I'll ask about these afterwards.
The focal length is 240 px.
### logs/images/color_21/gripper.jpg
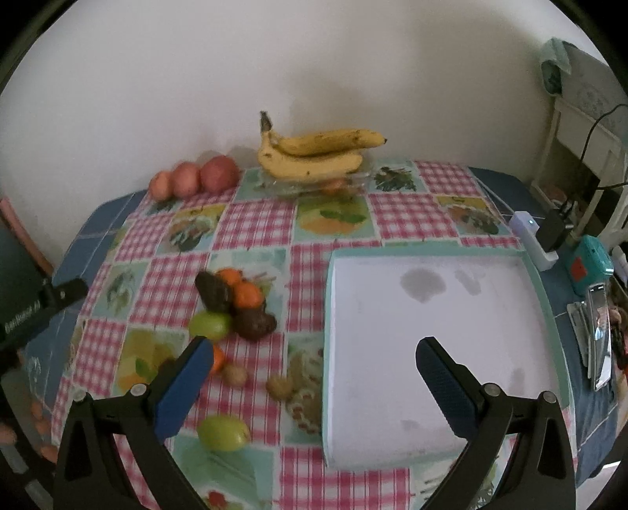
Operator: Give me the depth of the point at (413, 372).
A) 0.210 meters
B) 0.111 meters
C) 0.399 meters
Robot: A)
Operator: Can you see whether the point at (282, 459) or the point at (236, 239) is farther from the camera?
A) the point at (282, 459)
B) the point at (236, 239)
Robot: B)
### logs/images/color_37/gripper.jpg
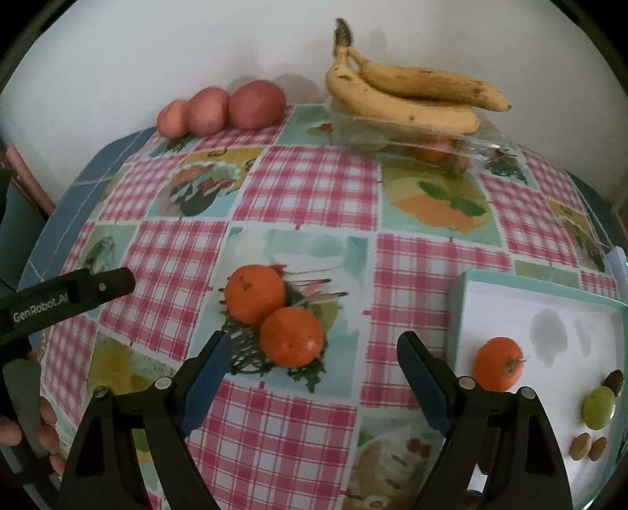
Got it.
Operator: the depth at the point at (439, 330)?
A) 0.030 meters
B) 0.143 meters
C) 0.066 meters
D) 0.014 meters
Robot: B)
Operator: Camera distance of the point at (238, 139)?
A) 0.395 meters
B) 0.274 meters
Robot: B)
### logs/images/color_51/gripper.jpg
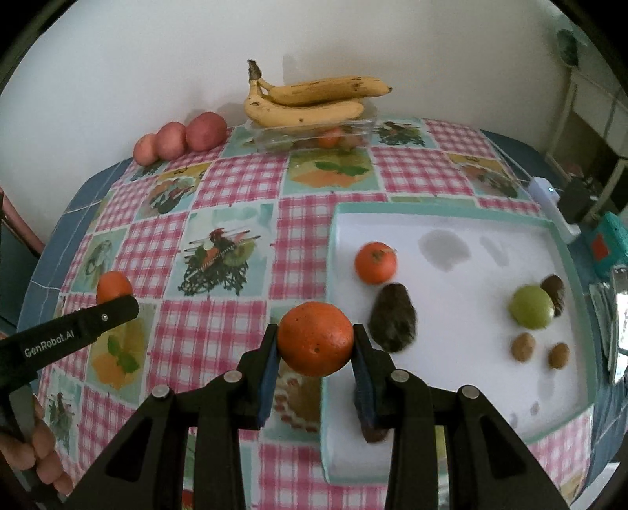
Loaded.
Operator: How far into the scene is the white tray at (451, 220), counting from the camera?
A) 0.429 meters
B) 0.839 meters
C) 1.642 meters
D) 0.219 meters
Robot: D)
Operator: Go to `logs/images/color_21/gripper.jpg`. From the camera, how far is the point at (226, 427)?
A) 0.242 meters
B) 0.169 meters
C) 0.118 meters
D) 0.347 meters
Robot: B)
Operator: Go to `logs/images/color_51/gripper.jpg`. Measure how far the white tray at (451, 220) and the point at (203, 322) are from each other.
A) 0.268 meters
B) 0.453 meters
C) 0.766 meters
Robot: A)
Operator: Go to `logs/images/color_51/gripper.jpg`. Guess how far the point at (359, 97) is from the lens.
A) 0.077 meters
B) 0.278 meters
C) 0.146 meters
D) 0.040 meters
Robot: B)
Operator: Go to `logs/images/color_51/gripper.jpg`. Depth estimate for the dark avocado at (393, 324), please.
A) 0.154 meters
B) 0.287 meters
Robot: A)
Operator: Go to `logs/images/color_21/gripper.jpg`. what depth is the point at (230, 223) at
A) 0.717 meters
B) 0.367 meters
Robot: B)
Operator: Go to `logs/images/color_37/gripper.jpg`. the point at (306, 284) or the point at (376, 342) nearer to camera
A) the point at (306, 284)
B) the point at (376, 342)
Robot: B)
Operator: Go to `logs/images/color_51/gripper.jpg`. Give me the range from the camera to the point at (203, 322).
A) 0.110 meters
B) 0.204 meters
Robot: B)
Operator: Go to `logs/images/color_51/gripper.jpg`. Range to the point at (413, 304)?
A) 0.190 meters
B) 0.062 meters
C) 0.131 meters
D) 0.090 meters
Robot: A)
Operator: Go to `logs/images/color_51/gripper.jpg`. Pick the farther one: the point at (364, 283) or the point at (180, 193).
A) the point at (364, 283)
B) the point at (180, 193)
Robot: B)
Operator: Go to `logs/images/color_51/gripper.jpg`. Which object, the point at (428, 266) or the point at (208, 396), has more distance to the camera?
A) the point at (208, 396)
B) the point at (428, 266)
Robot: B)
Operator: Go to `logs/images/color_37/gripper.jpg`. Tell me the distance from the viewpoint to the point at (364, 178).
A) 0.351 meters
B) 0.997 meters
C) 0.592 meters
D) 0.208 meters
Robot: D)
